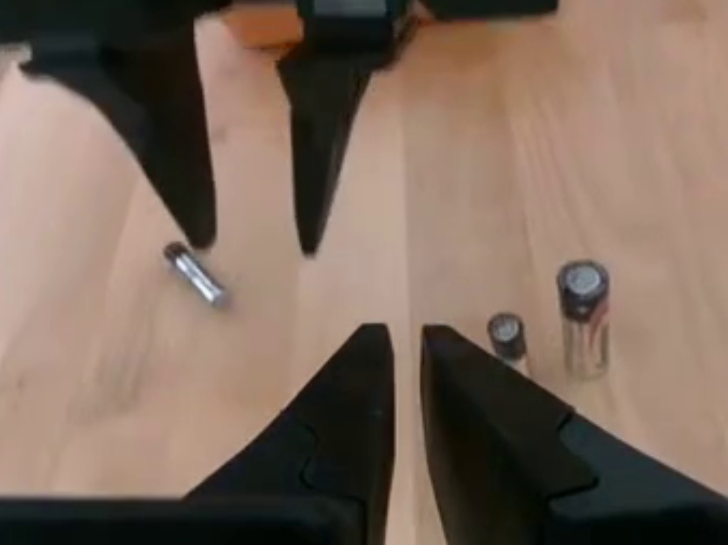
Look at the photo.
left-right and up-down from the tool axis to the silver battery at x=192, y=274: left by 8 cm and down by 7 cm
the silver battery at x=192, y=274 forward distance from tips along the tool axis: 18 cm
